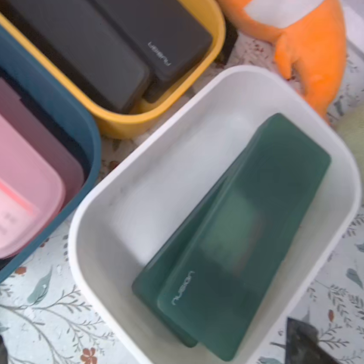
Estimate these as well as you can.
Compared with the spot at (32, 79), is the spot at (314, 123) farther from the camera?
Yes.

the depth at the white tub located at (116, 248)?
10 inches.

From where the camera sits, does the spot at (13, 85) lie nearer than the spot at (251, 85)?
Yes.

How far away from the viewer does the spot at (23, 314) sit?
9 inches.

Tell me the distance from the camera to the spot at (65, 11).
10 inches.

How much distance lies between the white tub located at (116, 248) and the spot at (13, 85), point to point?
7 inches.

